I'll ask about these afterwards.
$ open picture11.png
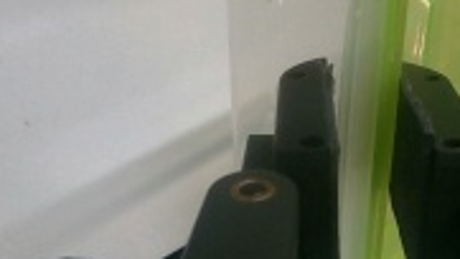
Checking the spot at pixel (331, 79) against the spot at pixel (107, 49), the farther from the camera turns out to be the spot at pixel (107, 49).
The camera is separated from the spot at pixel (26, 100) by 0.187m.
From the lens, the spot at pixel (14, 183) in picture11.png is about 0.175m away.
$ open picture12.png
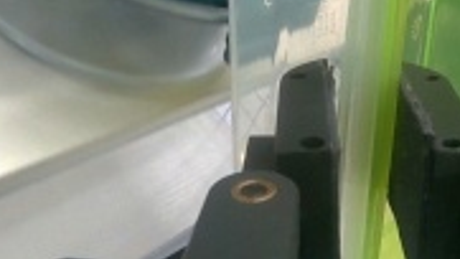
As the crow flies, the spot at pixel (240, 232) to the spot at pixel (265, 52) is 0.088m.
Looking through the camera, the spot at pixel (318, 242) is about 0.083m away.
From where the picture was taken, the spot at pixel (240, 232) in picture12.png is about 0.068m away.
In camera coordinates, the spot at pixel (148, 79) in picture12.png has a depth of 0.240m.
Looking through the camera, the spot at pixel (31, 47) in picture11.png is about 0.195m away.
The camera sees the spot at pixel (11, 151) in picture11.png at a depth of 0.179m.
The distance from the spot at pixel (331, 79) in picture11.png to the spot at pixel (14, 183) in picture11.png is 0.108m.
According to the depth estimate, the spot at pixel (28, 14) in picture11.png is 0.200m from the camera.
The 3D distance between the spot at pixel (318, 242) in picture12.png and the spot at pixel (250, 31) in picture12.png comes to 0.084m.
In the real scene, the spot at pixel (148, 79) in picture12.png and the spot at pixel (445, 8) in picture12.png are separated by 0.124m, point to point.
